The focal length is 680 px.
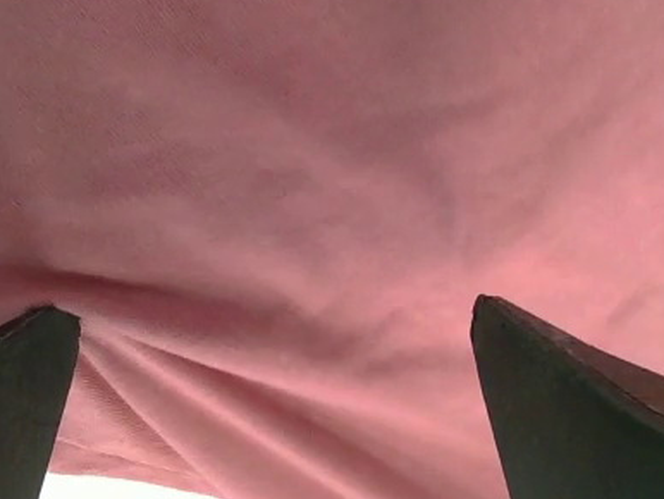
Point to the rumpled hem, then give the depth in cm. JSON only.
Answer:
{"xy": [239, 396], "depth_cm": 17.5}

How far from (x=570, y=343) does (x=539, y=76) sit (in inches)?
2.39

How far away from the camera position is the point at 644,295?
0.198m

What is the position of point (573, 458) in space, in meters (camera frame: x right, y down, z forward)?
(0.035, 0.031, 0.103)

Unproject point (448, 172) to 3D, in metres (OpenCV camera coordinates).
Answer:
(0.026, -0.017, 0.157)

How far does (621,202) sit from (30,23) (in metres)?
0.142

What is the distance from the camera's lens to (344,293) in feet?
0.553

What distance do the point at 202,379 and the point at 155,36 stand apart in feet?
0.283

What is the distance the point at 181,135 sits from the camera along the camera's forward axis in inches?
4.98

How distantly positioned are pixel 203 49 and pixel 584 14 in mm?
77

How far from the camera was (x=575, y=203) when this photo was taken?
6.83 inches

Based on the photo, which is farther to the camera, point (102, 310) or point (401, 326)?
point (401, 326)

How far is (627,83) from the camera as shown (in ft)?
0.500

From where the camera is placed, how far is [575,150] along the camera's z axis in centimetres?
16.3

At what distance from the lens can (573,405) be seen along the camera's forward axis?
0.337ft

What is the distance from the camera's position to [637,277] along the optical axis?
0.193 m

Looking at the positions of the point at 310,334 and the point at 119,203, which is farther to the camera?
the point at 310,334

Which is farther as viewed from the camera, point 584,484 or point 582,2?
point 582,2
